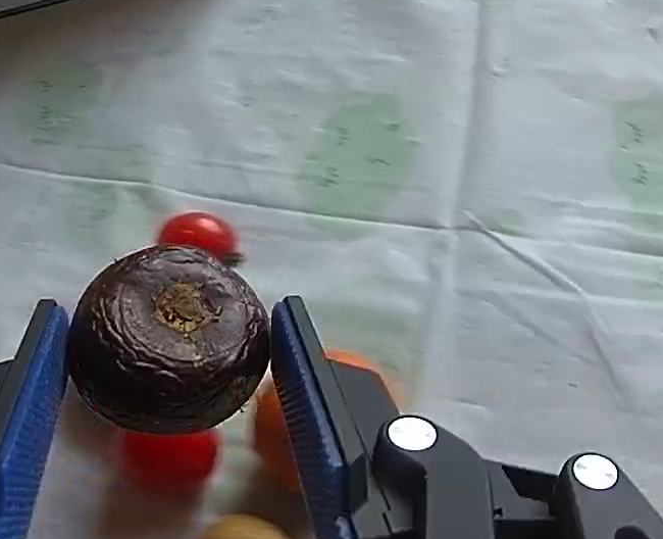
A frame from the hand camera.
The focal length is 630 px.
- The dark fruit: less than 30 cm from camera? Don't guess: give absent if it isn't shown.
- yes
